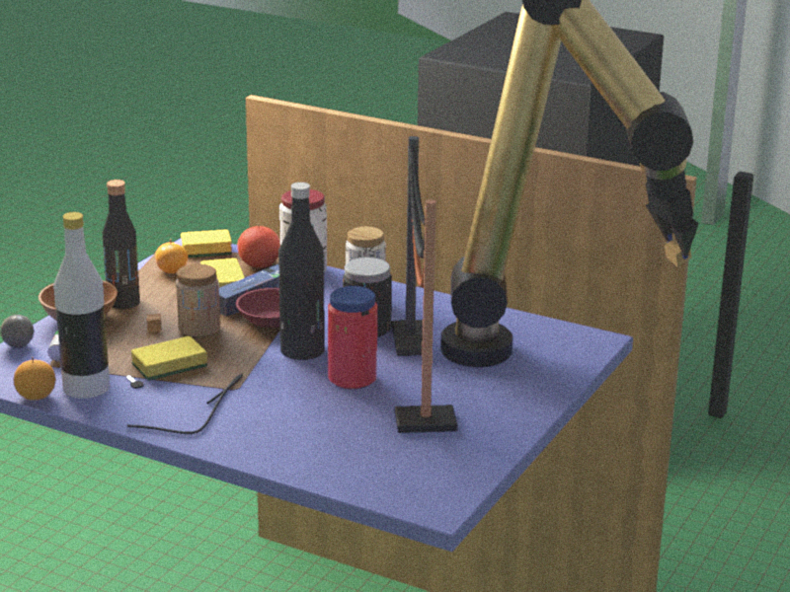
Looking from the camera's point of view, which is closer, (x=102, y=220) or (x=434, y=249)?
(x=434, y=249)

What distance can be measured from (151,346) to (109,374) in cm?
10.3

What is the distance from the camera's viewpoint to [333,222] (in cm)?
330.2

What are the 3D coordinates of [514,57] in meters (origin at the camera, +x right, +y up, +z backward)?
(0.187, 0.372, -2.486)

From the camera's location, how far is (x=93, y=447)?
161.75 inches

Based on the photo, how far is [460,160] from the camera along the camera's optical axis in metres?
3.10

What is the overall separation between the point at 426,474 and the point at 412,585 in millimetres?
1269

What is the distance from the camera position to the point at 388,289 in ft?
9.01

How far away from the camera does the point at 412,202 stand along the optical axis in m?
2.59

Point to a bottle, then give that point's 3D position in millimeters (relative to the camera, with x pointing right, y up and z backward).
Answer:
(80,317), at (-494, -33, -2502)

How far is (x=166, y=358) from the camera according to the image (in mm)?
2627

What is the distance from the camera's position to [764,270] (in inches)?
203.94

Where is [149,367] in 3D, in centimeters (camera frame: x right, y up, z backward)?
(-40.2, -11.7, -260.5)

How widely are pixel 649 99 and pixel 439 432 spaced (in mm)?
604

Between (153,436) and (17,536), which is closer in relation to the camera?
(153,436)

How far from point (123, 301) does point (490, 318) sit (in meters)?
0.68

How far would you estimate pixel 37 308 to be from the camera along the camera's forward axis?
4.86 metres

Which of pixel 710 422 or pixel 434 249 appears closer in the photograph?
pixel 434 249
